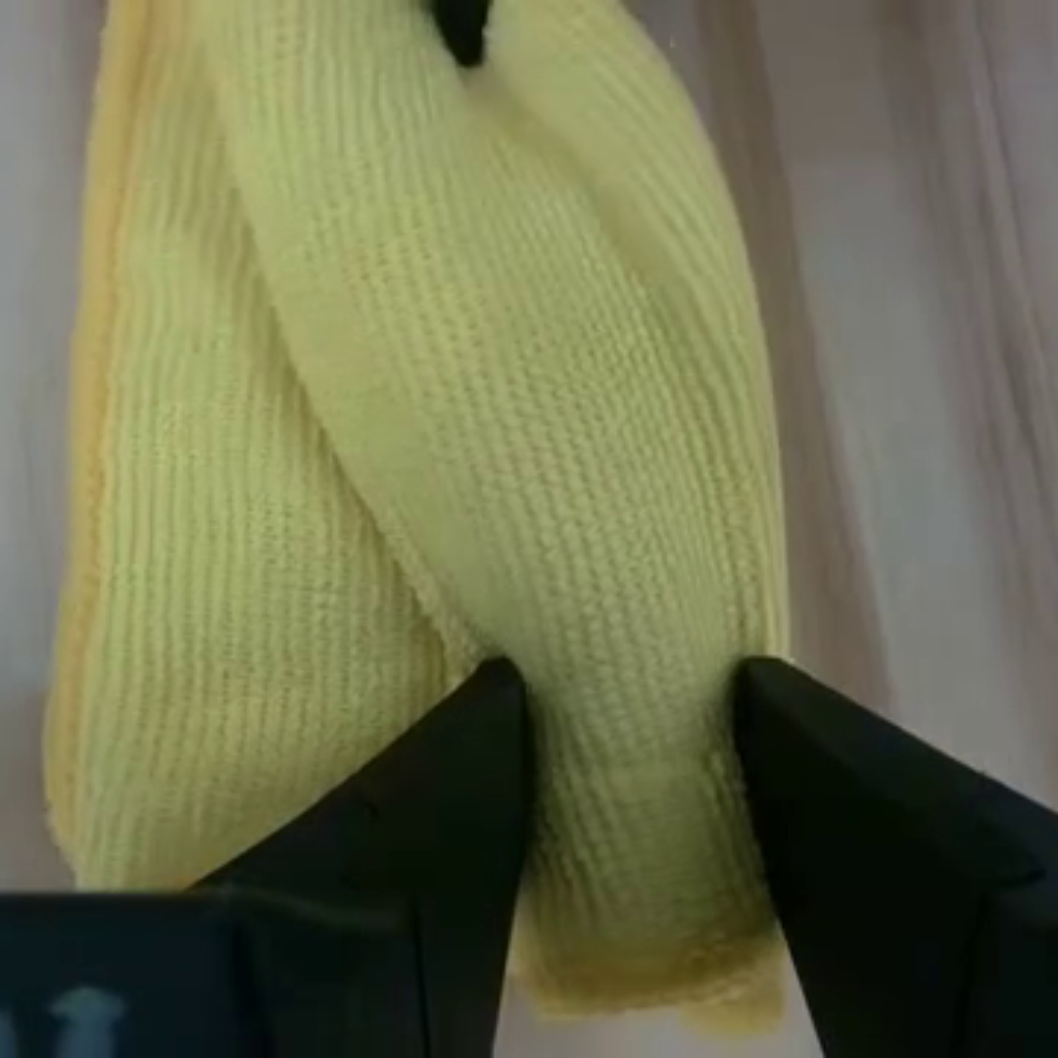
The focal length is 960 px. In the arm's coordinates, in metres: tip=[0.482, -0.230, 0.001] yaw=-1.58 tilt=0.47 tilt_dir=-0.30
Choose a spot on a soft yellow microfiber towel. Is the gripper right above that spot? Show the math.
Soft yellow microfiber towel: pixel (427, 442)
Going straight down, the gripper lands at: (625, 704)
Gap right in the picture: about -0.023 m
Gap up in the picture: about 0.029 m
Picture right, in the arm's axes = (cos(yaw), sin(yaw)) = (cos(-1.58), sin(-1.58)) = (-0.009, -1.000)
Picture up, in the arm's axes = (-sin(yaw), cos(yaw)) = (1.000, -0.009)
Move = gap right * picture right + gap up * picture up = -0.023 * (-0.009, -1.000) + 0.029 * (1.000, -0.009) = (0.029, 0.023) m
Target = tip + move = (0.482, -0.230) + (0.029, 0.023) = (0.511, -0.207) m
Length of the move = sqrt(0.029^2 + 0.023^2) = 0.037 m
Lined up (within 0.02 m)? 0.037 >= 0.02, so no
